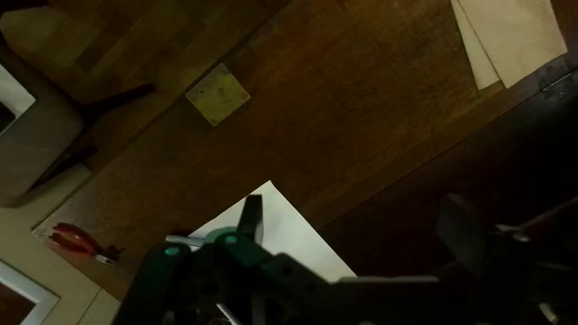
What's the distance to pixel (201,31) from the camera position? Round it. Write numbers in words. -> one hundred nineteen centimetres
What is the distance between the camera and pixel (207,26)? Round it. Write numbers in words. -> one hundred eighteen centimetres
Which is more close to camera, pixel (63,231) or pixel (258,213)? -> pixel (258,213)
